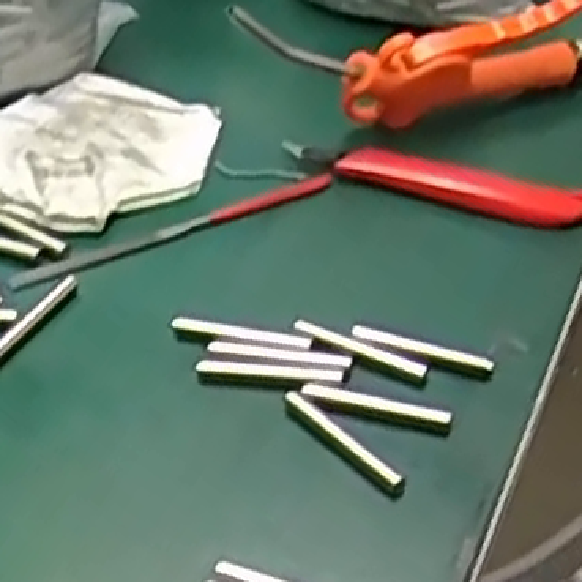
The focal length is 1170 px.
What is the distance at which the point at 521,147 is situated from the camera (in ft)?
2.17

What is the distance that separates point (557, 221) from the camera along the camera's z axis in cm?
56.5

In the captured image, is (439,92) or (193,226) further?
(439,92)

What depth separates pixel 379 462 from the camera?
0.44 metres

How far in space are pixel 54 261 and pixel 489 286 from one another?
0.20 metres

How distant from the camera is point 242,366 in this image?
0.48m

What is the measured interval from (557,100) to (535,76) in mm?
24

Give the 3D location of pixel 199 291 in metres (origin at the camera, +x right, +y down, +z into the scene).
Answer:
(-0.040, 0.000, 0.511)

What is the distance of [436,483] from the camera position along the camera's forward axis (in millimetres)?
456

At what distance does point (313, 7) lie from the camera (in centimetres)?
71.6

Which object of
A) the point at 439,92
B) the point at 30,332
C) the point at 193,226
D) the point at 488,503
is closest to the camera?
the point at 488,503

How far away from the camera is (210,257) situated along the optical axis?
529 millimetres

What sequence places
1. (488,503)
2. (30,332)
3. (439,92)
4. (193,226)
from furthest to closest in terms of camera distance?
(439,92), (193,226), (30,332), (488,503)

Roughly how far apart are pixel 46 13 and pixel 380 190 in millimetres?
190

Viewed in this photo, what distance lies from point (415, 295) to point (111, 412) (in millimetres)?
141

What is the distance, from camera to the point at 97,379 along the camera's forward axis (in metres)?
0.48

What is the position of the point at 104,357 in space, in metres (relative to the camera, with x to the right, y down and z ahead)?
(-0.077, 0.027, 0.489)

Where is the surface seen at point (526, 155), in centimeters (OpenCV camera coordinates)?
(13.5, -7.8, 66.7)

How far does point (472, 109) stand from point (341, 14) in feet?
0.41

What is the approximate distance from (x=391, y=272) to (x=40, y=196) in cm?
16.8

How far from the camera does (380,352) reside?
48.8 cm

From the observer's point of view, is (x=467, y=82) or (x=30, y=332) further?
(x=467, y=82)
